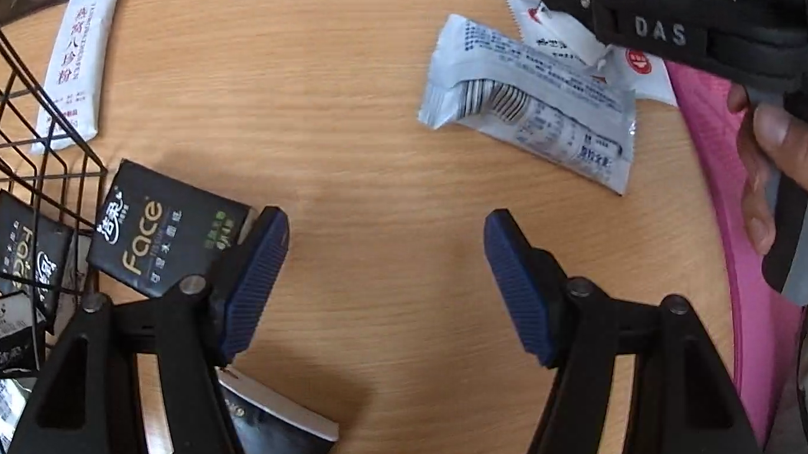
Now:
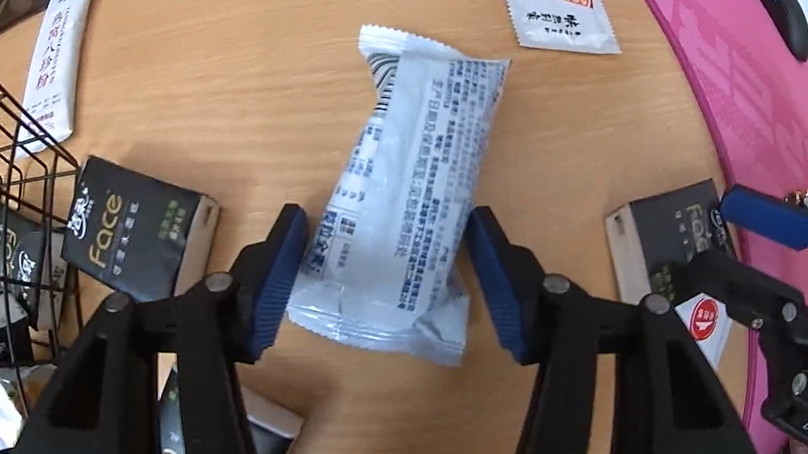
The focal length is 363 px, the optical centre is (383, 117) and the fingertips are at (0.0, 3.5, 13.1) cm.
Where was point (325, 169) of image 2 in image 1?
[366, 188]
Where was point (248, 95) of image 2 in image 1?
[288, 112]
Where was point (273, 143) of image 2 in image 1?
[315, 161]
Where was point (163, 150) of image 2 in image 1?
[201, 159]
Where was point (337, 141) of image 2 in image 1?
[377, 162]
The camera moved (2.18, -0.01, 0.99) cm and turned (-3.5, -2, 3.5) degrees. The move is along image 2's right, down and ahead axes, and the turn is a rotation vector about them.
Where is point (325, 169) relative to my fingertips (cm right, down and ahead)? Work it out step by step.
Same point in image 1: (366, 188)
Lens distortion: small
With the camera's turn undone = (366, 188) rotated by (3.5, 2, -3.5) degrees = (382, 166)
Parallax in x = 382 - 325 = 57 px
Pixels from centre = 382 - 383 = -1 px
Depth = (focal length × move right - pixels from centre × move ahead) / parallax = (363 × 2.18 - (-1) × 0.99) / 57 = (791.34 - (-0.99)) / 57 = 792.33 / 57 = 13.9 cm
Right of the camera = (x - centre x) × depth / focal length = (325 - 383) × 13.9 / 363 = -2.2 cm
Down from the camera = (y - centre y) × depth / focal length = (169 - 117) × 13.9 / 363 = 2.0 cm
Offset = (right, down, depth) - fingertips = (-2.2, 2.0, 13.9) - (0.0, 3.5, 13.1) = (-2.2, -1.5, 0.8) cm
Would closing now pinch that exact spot? maybe
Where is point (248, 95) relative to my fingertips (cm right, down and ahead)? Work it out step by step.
Same point in image 1: (288, 112)
Lens distortion: too large to triangulate
Depth ≈ 14.9 cm
Right of the camera ≈ -5.8 cm
Down from the camera ≈ -0.9 cm
Offset = (right, down, depth) - fingertips = (-5.8, -0.9, 14.9) - (0.0, 3.5, 13.1) = (-5.8, -4.4, 1.8) cm
Would closing now pinch that exact spot? no
